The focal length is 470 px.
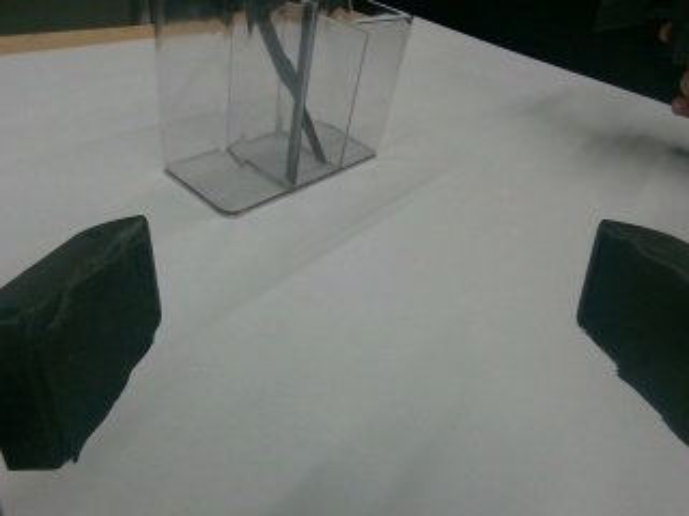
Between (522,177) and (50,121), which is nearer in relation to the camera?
(50,121)

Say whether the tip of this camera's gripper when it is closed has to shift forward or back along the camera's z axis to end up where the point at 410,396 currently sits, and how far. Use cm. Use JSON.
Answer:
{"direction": "forward", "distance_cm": 5.5}

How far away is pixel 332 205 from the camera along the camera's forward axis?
256 mm

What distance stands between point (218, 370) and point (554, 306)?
0.512 ft

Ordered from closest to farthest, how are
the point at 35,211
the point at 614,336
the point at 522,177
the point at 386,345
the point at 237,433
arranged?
the point at 614,336
the point at 237,433
the point at 386,345
the point at 35,211
the point at 522,177

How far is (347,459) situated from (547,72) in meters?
0.56

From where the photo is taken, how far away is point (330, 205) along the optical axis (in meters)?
0.26

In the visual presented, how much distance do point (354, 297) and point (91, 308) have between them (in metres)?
0.14

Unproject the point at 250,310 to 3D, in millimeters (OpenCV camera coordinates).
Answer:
(-37, 21, 185)

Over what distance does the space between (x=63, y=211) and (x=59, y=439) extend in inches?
7.09

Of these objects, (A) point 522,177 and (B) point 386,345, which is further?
(A) point 522,177

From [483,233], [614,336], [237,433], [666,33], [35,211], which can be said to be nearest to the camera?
[614,336]

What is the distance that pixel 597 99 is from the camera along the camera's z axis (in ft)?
1.66

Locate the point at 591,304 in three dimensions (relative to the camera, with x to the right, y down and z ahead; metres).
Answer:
(0.047, 0.009, 0.090)

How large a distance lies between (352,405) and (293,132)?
135 mm

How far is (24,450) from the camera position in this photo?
0.200ft

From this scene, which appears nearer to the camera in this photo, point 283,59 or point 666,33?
point 283,59

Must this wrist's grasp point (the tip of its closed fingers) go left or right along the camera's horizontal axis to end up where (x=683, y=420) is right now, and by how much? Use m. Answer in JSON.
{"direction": "right", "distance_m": 0.044}

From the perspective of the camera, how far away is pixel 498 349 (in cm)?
19.4

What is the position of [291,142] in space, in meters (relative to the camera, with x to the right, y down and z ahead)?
(-0.027, -0.058, 0.234)

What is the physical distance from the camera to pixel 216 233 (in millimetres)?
219

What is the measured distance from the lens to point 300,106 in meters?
0.22

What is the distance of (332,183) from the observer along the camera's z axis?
0.27 m

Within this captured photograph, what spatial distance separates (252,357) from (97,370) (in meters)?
0.10

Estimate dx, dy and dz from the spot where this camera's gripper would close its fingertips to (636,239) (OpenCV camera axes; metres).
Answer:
(0.043, -0.005, -0.030)

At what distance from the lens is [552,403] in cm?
17.7

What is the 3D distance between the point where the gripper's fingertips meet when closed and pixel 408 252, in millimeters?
125
